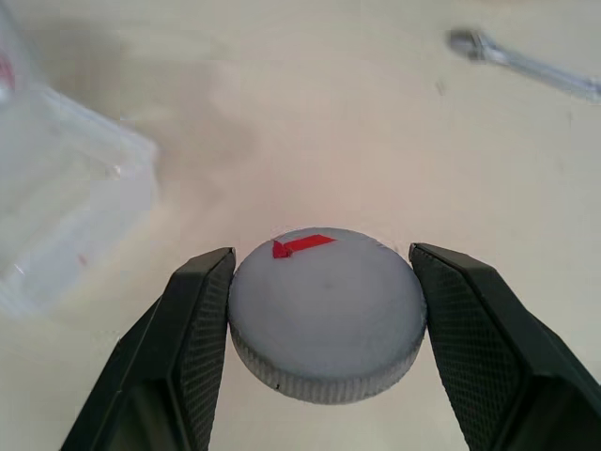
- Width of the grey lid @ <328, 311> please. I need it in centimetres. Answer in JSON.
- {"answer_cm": 4.7}
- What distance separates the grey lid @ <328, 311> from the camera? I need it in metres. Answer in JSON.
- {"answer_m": 0.085}
